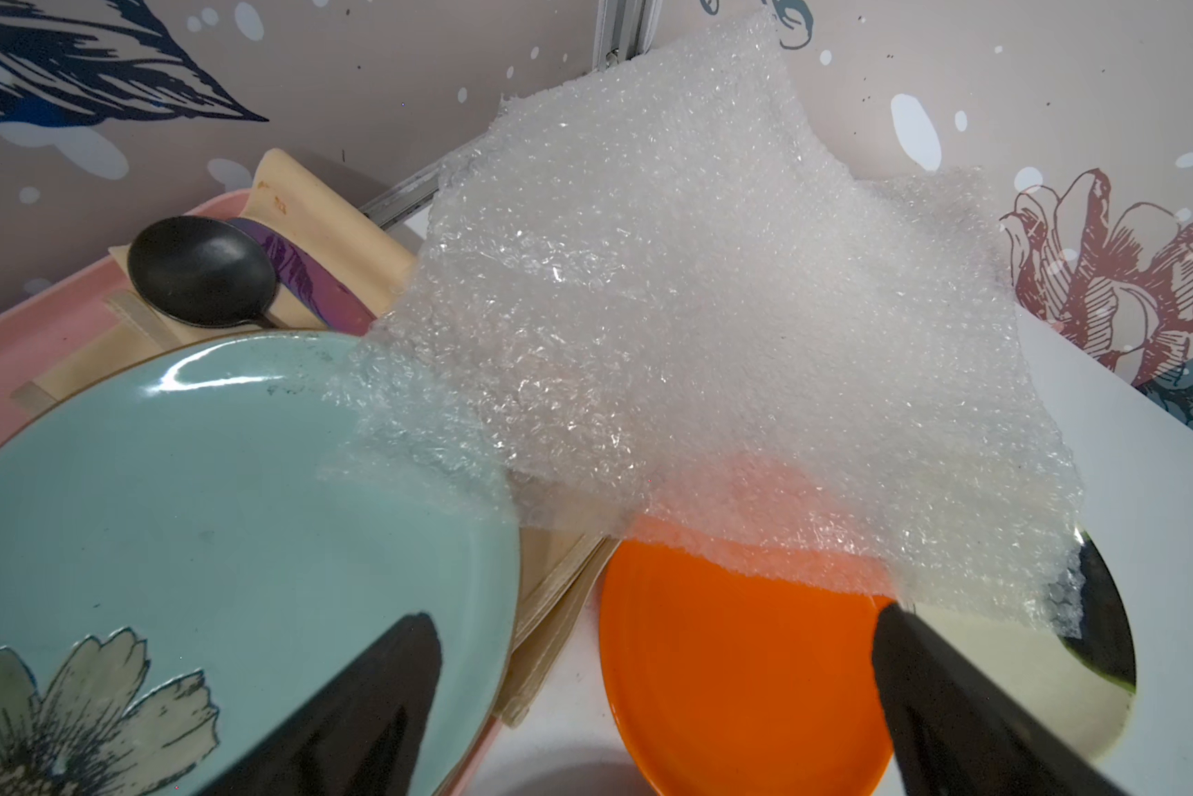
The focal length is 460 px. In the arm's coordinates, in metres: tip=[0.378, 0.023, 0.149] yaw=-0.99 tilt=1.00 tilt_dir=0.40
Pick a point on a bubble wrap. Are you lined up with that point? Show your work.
Bubble wrap: at (719, 330)
Spot straight below the gripper: (571, 643)
Gap right in the picture ≈ 0.055 m
Gap up in the picture ≈ 0.128 m
Picture right, in the arm's axes = (cos(yaw), sin(yaw)) = (cos(-0.99), sin(-0.99)) = (0.549, -0.836)
Picture up, in the arm's axes = (-sin(yaw), cos(yaw)) = (0.836, 0.549)
Move = gap right × picture right + gap up × picture up = 0.055 × (0.549, -0.836) + 0.128 × (0.836, 0.549) = (0.137, 0.024) m
Goal = tip + move = (0.378, 0.023) + (0.137, 0.024) = (0.515, 0.047) m
Distance to move = √(0.137² + 0.024²) = 0.139 m
Lined up (within 0.02 m)? 0.139 ≥ 0.02, so no
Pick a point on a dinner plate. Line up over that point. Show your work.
Dinner plate: at (202, 572)
Spot straight below the gripper: (571, 643)
Gap right in the picture ≈ -0.143 m
Gap up in the picture ≈ 0.022 m
Picture right, in the arm's axes = (cos(yaw), sin(yaw)) = (cos(-0.99), sin(-0.99)) = (0.549, -0.836)
Picture up, in the arm's axes = (-sin(yaw), cos(yaw)) = (0.836, 0.549)
Move = gap right × picture right + gap up × picture up = -0.143 × (0.549, -0.836) + 0.022 × (0.836, 0.549) = (-0.060, 0.132) m
Goal = tip + move = (0.378, 0.023) + (-0.060, 0.132) = (0.318, 0.155) m
Distance to move = √((-0.060)² + 0.132²) = 0.145 m
Lined up already (within 0.02 m)? 0.145 ≥ 0.02, so no
